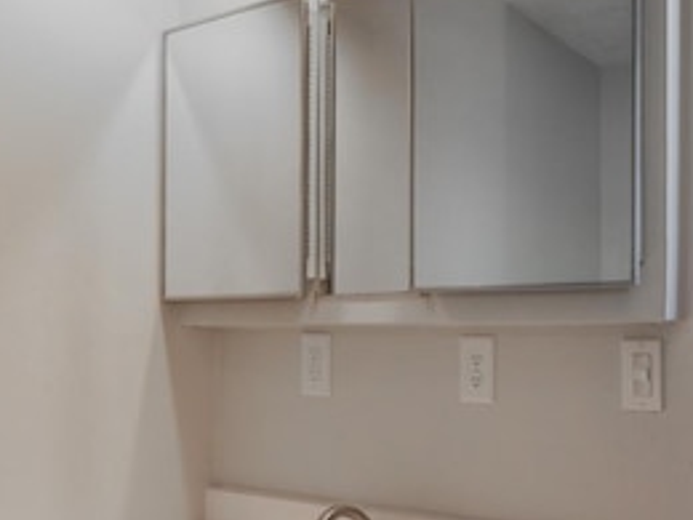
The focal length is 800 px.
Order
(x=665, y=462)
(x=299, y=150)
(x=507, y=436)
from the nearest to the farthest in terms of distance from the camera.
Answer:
(x=665, y=462) < (x=507, y=436) < (x=299, y=150)

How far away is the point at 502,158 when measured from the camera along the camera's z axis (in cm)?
130

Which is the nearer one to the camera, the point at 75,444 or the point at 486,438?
the point at 486,438

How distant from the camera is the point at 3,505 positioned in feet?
5.07

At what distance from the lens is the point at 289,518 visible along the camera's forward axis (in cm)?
166

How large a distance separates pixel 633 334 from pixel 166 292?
1.01 metres

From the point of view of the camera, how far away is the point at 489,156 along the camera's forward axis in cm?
132

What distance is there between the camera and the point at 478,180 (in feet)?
4.35

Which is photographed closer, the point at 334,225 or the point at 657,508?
the point at 657,508

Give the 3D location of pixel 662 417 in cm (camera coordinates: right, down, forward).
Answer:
(49, 24, 115)

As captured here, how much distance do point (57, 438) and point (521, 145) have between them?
102cm

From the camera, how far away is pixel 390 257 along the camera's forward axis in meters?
1.44

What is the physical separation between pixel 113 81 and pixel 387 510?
101 cm

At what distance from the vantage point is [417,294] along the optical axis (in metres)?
1.39

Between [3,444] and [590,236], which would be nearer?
[590,236]

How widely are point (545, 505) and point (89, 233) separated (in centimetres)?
102

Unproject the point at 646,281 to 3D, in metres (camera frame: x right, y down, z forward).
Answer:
(0.44, 0.03, 1.11)

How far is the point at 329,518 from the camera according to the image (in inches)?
56.2

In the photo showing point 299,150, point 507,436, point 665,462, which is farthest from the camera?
point 299,150

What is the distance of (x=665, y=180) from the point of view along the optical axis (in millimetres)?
1114

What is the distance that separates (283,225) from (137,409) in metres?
0.50

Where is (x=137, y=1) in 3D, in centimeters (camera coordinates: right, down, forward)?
(-40, -52, 181)

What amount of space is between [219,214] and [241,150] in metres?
0.14
